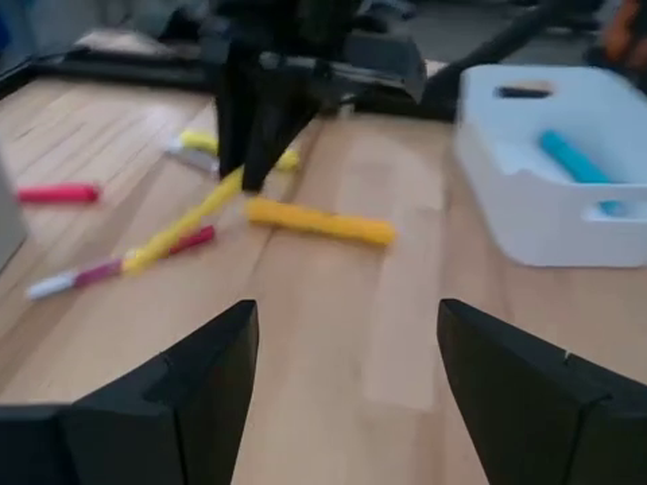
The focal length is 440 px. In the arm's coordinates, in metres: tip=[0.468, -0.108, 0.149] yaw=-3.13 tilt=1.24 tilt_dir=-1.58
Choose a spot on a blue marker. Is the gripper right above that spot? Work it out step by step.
Blue marker: at (565, 154)
Going straight down, the gripper lands: below the image
Error right in the image: about 0.240 m
Error up in the image: about 0.309 m
Image right, in the arm's axes = (cos(yaw), sin(yaw)) = (cos(-3.13), sin(-3.13)) = (-1.000, -0.012)
Image up, in the arm's axes = (-sin(yaw), cos(yaw)) = (0.012, -1.000)
Move = error right * image right + error up * image up = 0.240 * (-1.000, -0.012) + 0.309 * (0.012, -1.000) = (-0.236, -0.312) m
Goal = tip + move = (0.468, -0.108) + (-0.236, -0.312) = (0.232, -0.420) m
Length of the move = sqrt((-0.236)^2 + (-0.312)^2) = 0.391 m
Lined up (within 0.02 m)? 0.391 >= 0.02, so no
